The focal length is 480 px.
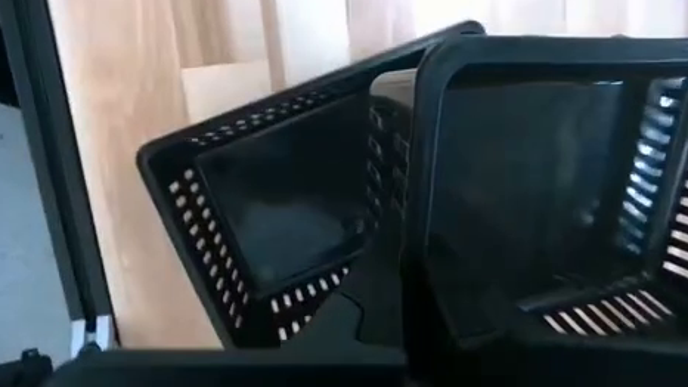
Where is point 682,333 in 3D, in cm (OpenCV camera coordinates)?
(12.1, 5.0, 16.9)

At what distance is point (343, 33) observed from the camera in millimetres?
257

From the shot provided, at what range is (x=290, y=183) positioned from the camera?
261 mm

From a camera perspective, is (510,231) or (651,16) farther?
(651,16)

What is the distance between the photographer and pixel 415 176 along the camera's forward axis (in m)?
0.09

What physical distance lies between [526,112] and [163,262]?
202mm

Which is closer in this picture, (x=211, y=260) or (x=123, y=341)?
(x=211, y=260)

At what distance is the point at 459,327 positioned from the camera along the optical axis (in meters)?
0.06

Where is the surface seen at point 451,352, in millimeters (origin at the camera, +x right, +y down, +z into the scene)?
(14, 21, 64)

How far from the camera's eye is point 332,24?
0.25 m

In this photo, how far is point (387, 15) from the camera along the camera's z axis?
26.1 cm

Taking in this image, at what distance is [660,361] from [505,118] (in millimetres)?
134

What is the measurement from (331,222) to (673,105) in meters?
0.17

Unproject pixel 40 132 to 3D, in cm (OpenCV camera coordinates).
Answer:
(-15.1, -3.1, 23.1)

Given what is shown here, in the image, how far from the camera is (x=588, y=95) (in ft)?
0.54

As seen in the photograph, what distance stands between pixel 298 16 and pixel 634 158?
0.568 ft

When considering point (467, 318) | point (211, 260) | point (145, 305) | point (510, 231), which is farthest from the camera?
point (145, 305)

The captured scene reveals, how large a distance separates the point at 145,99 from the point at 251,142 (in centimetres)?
5.8

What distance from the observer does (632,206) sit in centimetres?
18.2

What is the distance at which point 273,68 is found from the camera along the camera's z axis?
0.826 ft

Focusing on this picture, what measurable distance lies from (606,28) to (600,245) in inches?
7.26

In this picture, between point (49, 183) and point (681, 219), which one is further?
point (49, 183)

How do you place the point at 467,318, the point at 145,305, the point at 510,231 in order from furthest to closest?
the point at 145,305, the point at 510,231, the point at 467,318
